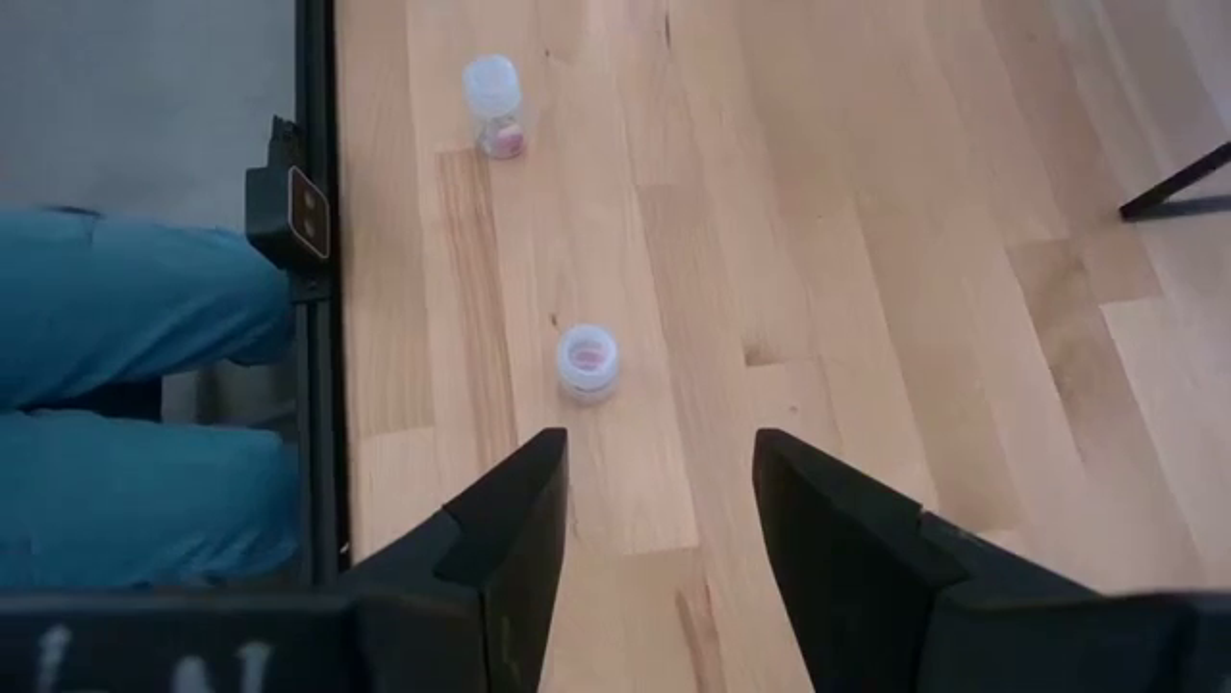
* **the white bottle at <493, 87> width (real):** 2.8 cm
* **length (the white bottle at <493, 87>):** 6.1 cm
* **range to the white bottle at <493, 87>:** 35.9 cm
